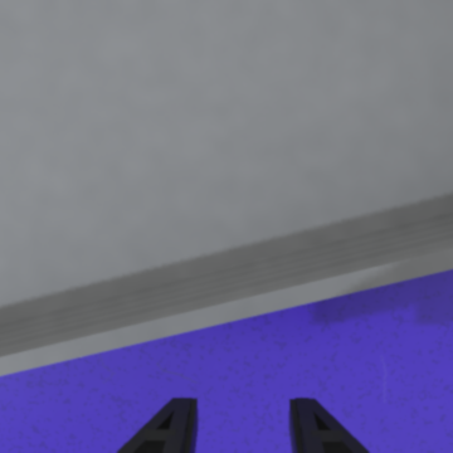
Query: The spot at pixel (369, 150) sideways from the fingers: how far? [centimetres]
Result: 3 right
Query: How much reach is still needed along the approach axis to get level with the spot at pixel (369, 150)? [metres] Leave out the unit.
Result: 0.02
